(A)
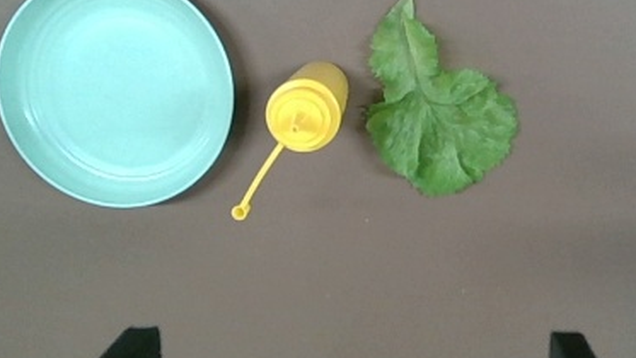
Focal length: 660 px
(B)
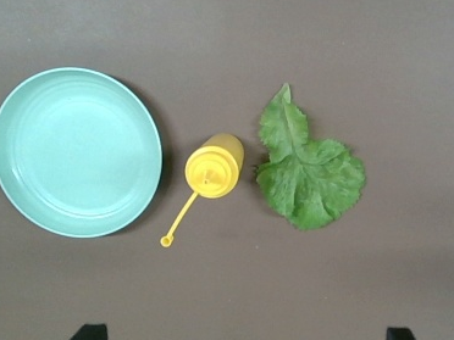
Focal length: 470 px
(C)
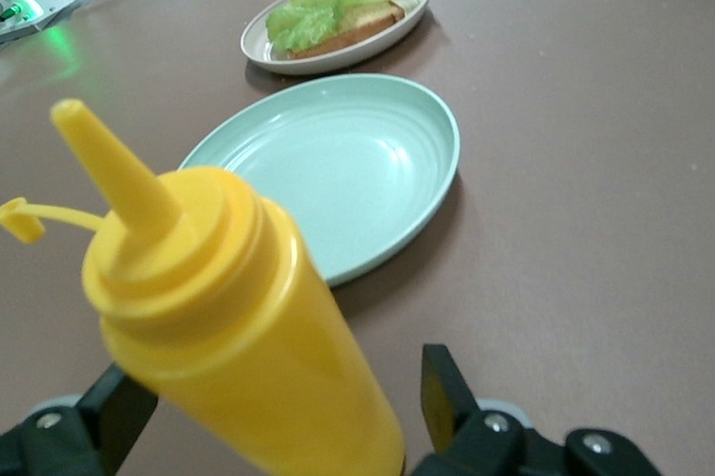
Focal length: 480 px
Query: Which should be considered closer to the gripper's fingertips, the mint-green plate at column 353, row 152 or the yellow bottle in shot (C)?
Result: yellow bottle
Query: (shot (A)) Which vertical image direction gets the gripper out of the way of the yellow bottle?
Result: down
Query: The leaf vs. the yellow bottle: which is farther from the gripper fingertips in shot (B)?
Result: leaf
